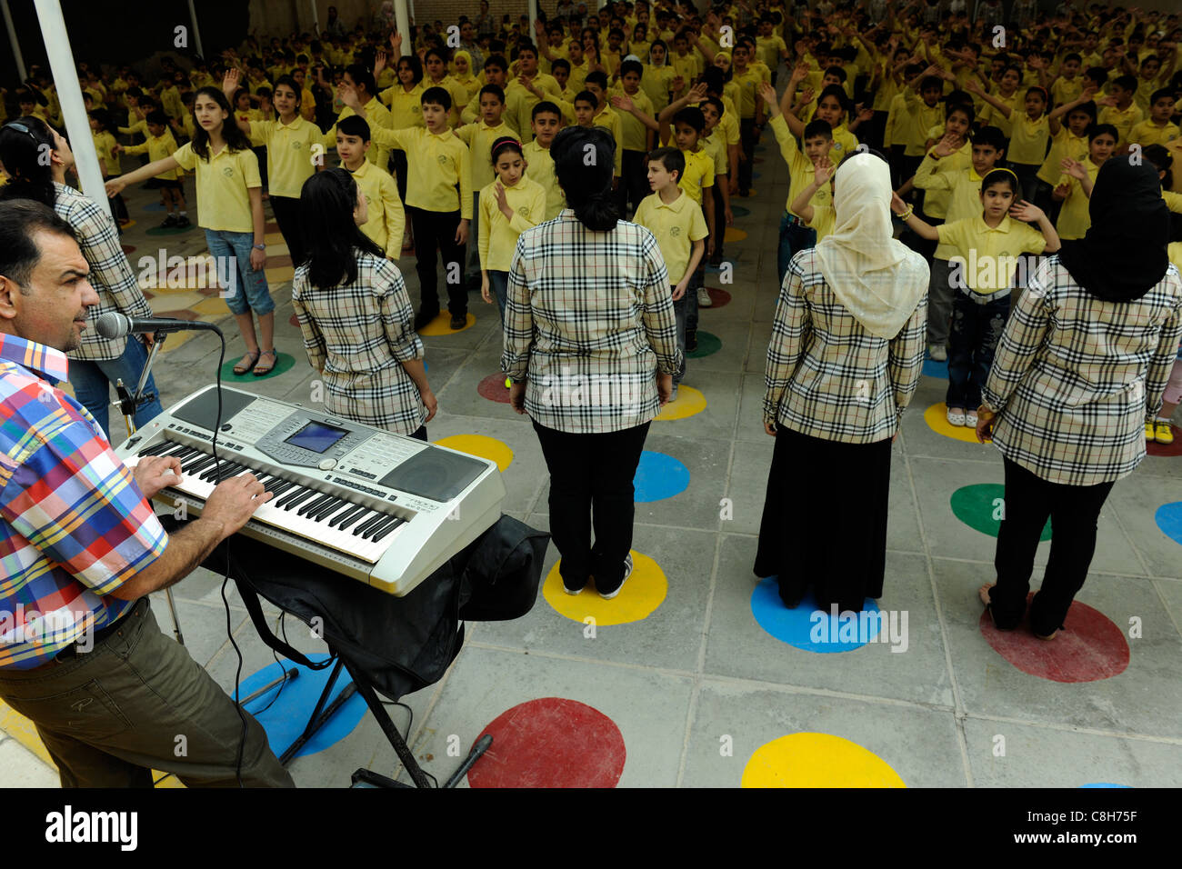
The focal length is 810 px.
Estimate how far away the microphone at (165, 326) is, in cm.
202.6
